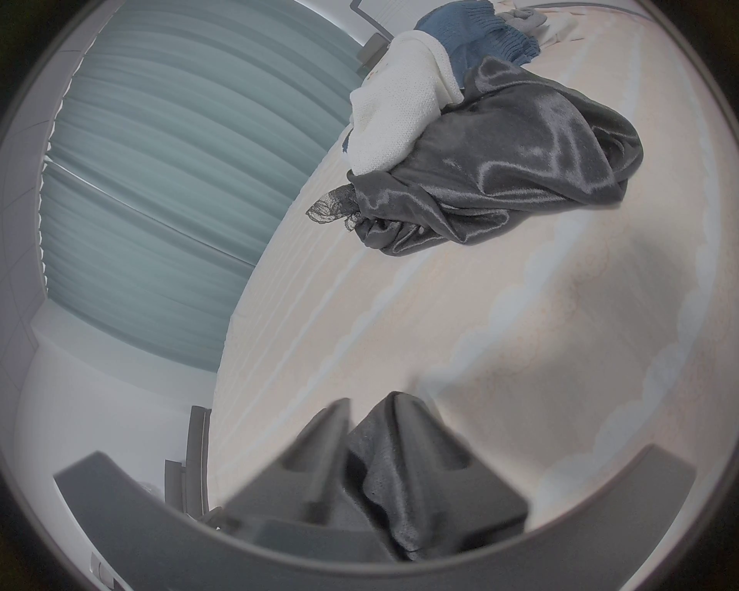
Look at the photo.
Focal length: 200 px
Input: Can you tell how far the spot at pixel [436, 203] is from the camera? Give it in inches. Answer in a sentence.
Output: The camera is 4.7 inches from the spot at pixel [436, 203].
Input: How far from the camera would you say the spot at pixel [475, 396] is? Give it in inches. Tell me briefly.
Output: Somewhere near 3.4 inches.
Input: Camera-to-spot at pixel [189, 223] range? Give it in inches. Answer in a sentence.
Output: It's 42.0 inches away.
